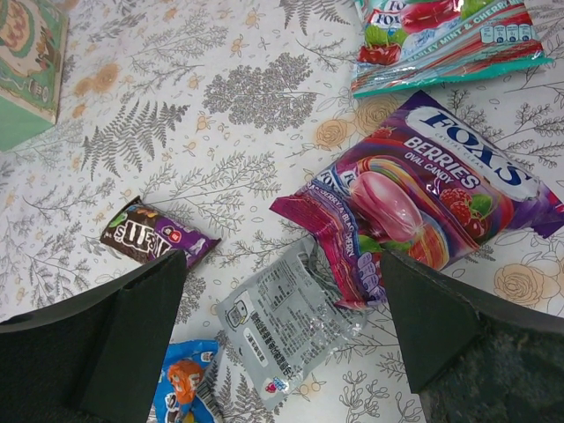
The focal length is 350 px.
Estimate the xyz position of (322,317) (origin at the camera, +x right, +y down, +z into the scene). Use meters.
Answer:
(0.025, 0.070, 0.235)

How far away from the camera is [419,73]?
252mm

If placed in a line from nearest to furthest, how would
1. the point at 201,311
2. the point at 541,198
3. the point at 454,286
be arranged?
the point at 454,286
the point at 541,198
the point at 201,311

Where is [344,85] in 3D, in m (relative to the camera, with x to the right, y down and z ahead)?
(0.053, -0.116, 0.307)

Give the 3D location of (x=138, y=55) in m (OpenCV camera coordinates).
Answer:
(-0.187, -0.205, 0.437)

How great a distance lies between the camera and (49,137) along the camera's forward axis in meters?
0.457

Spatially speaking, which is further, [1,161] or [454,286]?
[1,161]

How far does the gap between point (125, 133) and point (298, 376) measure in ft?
1.073

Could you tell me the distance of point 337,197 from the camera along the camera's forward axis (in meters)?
0.241

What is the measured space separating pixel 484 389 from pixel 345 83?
0.281 meters

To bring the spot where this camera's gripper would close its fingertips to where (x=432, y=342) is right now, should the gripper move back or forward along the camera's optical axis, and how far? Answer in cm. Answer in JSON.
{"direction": "back", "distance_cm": 5.0}

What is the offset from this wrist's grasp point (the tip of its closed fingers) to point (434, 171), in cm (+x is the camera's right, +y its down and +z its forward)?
(8.9, -4.5, 5.4)

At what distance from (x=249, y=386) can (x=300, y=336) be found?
0.059 meters

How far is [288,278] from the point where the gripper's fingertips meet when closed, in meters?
0.108

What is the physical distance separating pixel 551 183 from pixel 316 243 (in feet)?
0.528

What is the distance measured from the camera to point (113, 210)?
1.209 ft

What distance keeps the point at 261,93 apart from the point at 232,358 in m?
0.243

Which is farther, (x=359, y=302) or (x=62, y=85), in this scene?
(x=62, y=85)

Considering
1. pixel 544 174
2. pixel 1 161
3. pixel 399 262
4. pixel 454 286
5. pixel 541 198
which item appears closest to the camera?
pixel 454 286

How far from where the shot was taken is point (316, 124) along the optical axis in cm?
30.6

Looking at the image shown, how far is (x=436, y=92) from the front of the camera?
272 mm

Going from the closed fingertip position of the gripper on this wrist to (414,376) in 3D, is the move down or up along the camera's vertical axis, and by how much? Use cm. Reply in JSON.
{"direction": "down", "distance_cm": 3.5}

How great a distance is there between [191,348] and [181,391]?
3.0 centimetres

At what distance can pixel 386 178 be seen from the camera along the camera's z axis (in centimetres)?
21.4

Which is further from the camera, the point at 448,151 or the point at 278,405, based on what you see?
the point at 278,405

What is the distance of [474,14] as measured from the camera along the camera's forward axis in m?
0.244

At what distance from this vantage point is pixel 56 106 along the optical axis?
0.471 m
